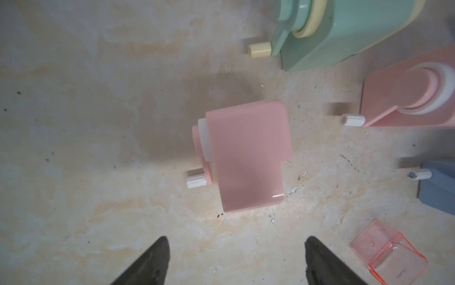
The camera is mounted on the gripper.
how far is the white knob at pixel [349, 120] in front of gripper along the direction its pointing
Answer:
That'd be 8.9cm.
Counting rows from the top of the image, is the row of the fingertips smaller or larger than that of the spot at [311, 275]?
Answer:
The row number is smaller for the fingertips.
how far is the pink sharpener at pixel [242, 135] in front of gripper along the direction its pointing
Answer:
That'd be 4.2cm.
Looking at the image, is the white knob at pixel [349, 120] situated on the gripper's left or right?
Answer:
Right, no doubt.
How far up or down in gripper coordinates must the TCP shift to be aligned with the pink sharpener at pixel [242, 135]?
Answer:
Go 4.7cm up.
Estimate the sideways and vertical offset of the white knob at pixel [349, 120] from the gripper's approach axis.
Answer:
Move the gripper 11.3cm right and 4.3cm up.
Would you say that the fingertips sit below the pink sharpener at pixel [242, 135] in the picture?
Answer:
Yes.
